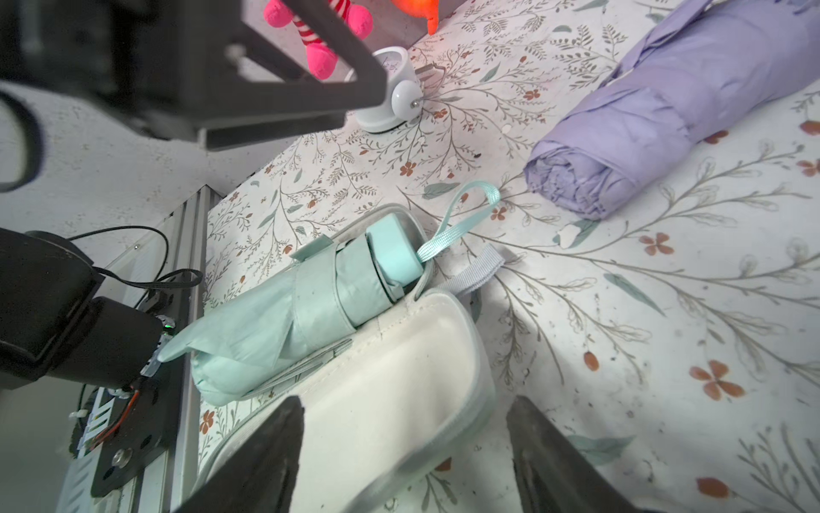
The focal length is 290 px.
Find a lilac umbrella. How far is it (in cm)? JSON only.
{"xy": [724, 59], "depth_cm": 14.1}
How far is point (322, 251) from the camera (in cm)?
19.3
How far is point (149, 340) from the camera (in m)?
0.258
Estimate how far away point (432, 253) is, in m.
0.177
